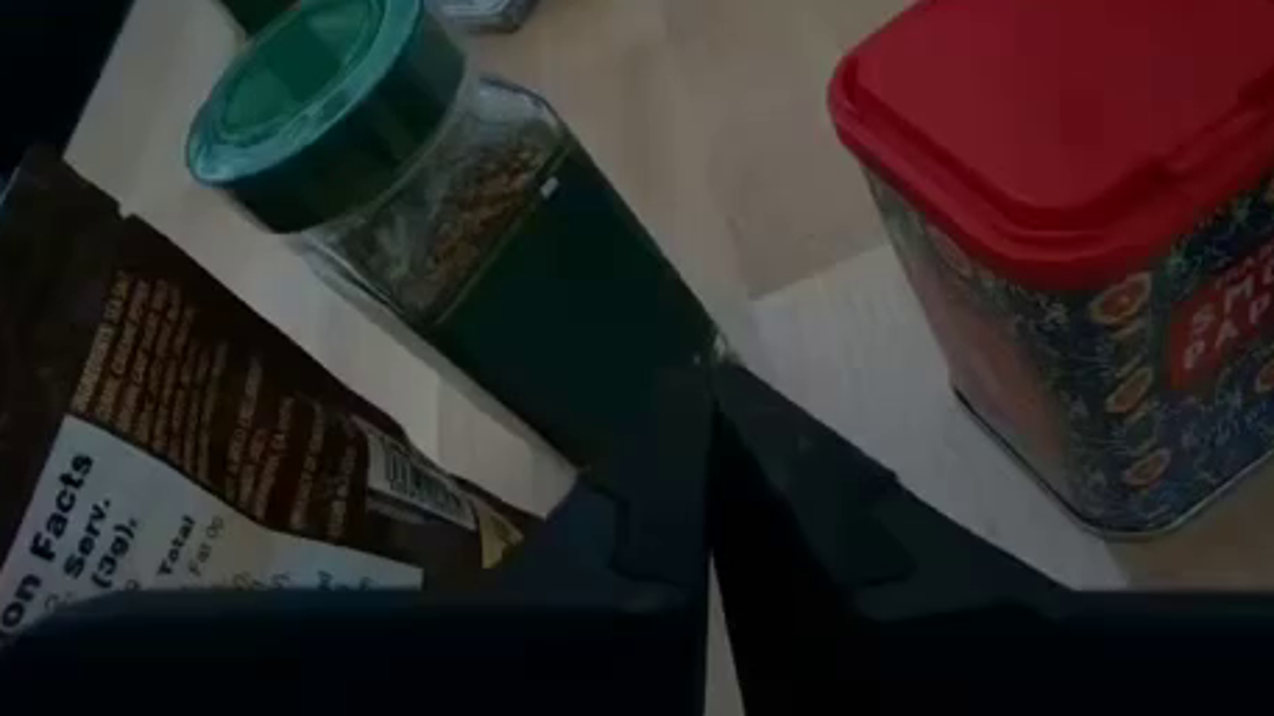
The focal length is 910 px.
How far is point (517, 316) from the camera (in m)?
0.152
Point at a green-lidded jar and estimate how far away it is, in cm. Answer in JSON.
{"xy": [400, 160], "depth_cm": 12.9}
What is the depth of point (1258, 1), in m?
0.094
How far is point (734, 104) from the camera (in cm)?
25.1
